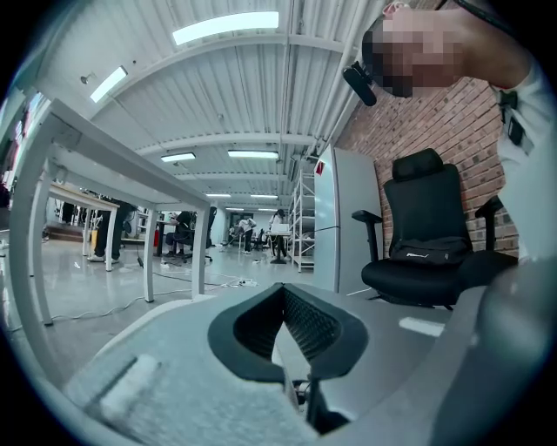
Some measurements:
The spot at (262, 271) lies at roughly 6.9 feet from the camera.
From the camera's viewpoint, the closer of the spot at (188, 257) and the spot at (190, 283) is the spot at (190, 283).
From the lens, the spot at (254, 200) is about 15.4 feet away.
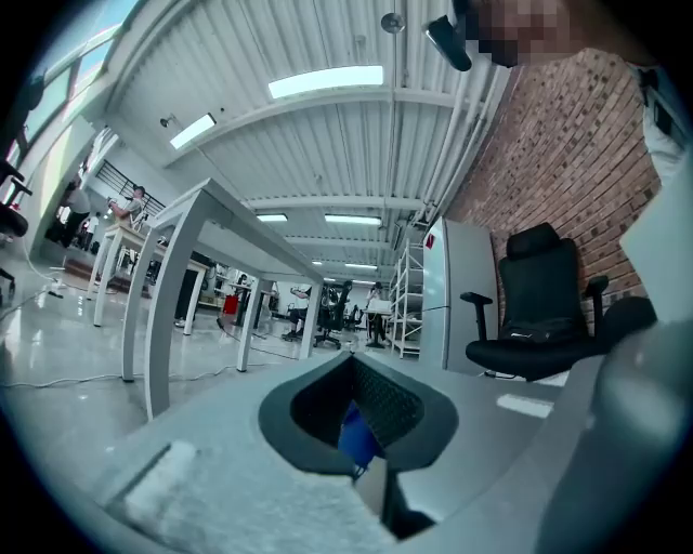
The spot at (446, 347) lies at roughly 3.4 feet from the camera.
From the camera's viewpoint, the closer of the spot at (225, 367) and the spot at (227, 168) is the spot at (225, 367).
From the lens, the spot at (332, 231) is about 14.8 feet away.
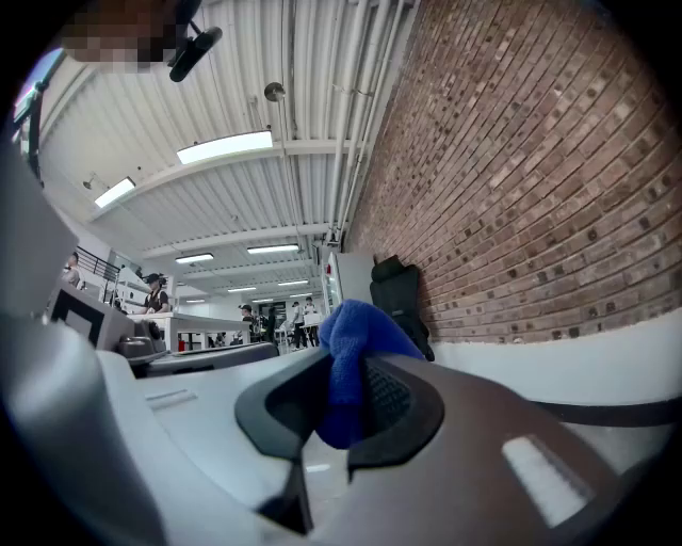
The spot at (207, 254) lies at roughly 10.1 feet from the camera.
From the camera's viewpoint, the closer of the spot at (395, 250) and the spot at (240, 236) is the spot at (395, 250).
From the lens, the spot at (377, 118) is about 4.4 feet away.
